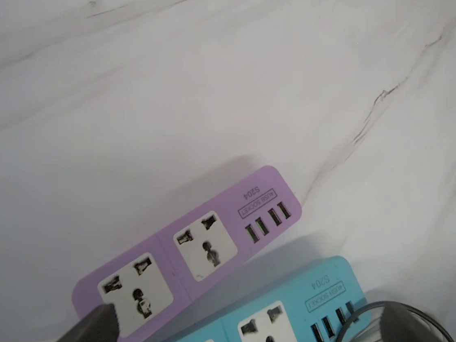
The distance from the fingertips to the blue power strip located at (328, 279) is 4.7 in.
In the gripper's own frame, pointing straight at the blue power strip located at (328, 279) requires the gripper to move down.
